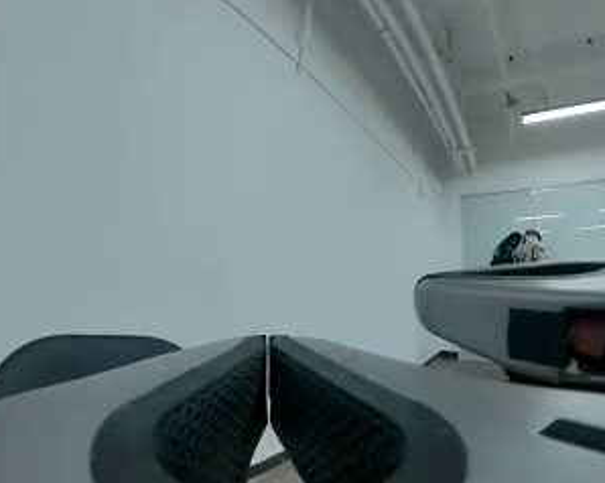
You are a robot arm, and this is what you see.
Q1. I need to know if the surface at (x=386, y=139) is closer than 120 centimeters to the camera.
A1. No

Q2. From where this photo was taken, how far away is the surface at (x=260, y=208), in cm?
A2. Approx. 134.2 centimeters

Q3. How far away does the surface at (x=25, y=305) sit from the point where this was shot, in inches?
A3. Approx. 24.1 inches

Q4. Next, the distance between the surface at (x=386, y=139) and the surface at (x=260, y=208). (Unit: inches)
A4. Approx. 70.6 inches

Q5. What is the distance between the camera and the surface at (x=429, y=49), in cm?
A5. Approx. 206.7 centimeters

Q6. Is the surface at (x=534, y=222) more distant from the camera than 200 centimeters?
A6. Yes

